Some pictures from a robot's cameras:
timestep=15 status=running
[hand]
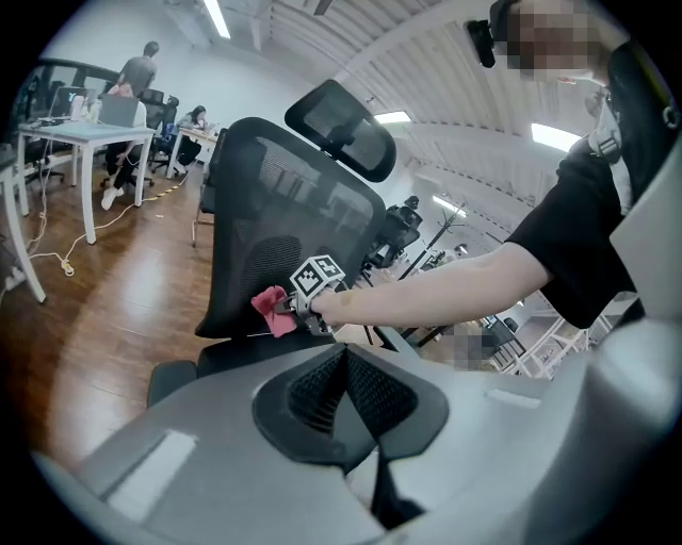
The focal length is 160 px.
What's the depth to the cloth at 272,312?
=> 0.38 m.
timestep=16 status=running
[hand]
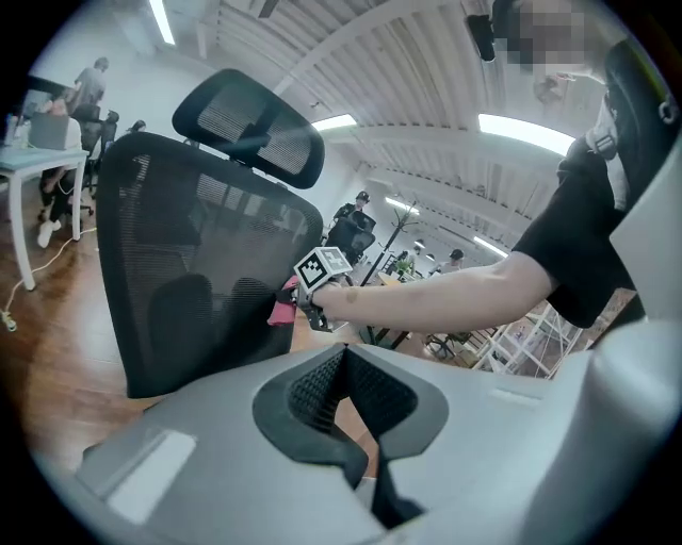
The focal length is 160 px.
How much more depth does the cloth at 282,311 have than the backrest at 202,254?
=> 0.11 m.
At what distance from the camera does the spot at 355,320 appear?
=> 0.27 m.
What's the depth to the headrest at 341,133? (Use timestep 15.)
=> 0.36 m.
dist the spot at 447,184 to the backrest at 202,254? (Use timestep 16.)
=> 3.93 m.
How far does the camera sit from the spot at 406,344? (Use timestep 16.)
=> 2.33 m.
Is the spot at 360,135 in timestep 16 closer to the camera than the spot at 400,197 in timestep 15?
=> Yes.
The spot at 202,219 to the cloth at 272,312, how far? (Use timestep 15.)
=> 1.75 m.
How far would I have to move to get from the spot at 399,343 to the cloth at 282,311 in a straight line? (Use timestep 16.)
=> 2.14 m.
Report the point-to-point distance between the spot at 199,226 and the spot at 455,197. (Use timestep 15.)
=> 5.22 m.
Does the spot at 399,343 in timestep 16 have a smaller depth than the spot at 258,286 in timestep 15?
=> No.
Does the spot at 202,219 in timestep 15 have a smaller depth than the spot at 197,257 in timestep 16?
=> No.
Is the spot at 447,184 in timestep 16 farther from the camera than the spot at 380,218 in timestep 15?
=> Yes.
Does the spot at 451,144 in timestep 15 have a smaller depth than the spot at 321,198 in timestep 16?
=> Yes.
